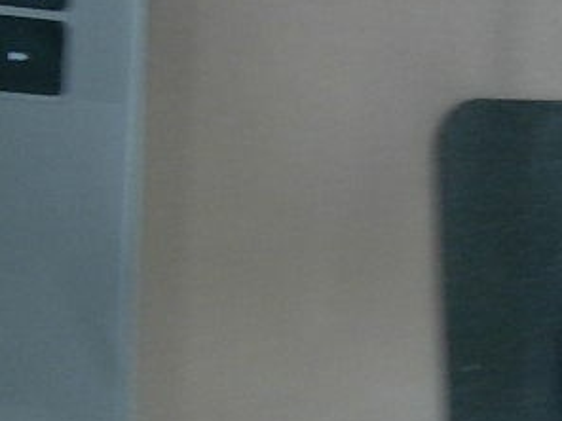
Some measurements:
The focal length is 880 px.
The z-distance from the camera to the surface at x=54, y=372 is 19.9 cm.
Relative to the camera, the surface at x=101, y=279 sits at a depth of 19.9 cm.
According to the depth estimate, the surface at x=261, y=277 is 20.4 cm from the camera.
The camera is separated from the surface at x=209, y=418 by 20.5 cm.
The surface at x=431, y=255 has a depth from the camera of 20.3 cm.
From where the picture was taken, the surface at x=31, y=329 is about 19.8 cm away.
